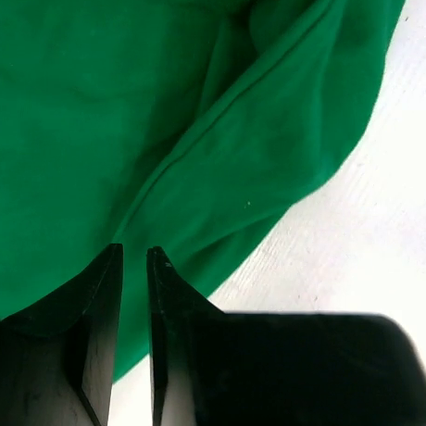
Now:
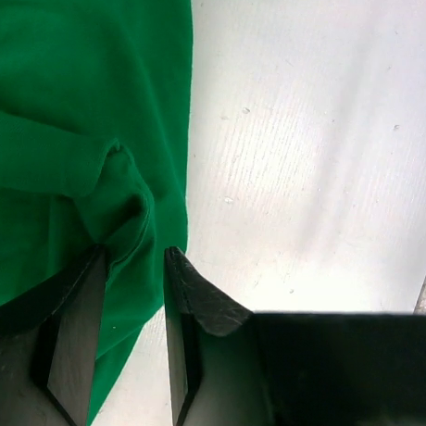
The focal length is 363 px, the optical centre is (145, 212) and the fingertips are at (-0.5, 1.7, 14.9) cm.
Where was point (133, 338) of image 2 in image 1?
[273, 220]
